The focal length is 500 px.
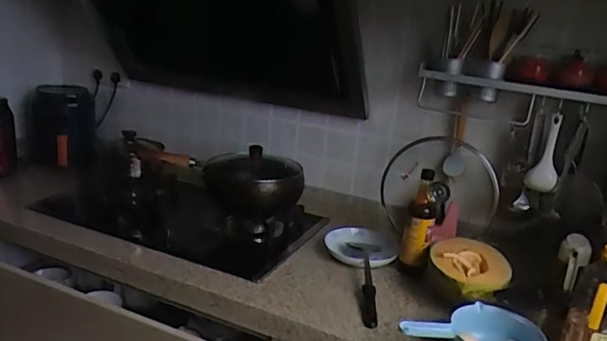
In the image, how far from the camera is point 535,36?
125.1 cm

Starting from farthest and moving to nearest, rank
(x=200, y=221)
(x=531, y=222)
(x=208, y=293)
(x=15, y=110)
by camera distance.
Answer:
(x=15, y=110)
(x=200, y=221)
(x=531, y=222)
(x=208, y=293)

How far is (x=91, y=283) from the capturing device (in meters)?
1.394

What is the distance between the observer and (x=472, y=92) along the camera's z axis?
1.346 m

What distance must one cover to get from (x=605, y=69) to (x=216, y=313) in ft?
3.559

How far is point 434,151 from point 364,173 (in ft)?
0.736

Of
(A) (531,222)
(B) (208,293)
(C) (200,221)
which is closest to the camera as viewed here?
(B) (208,293)

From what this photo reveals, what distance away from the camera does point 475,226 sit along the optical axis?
142.1cm

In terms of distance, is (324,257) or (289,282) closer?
(289,282)

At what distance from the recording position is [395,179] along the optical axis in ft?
4.940

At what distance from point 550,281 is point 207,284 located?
800 millimetres

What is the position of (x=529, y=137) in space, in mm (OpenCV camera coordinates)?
(579, -86, 1284)

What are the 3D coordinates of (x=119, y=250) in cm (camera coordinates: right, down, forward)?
(-45.3, 19.8, 123.3)

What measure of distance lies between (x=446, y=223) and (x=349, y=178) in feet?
1.066

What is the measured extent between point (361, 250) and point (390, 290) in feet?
0.581

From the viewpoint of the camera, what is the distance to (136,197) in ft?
4.829

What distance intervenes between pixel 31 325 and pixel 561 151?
1.427m

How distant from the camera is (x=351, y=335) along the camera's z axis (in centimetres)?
101.5

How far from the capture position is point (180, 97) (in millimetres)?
1665

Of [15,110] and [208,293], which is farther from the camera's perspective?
[15,110]

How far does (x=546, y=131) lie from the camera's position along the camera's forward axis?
4.119 ft

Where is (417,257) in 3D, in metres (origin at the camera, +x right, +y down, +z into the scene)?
(0.288, 0.220, 1.260)

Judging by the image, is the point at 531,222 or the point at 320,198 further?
the point at 320,198
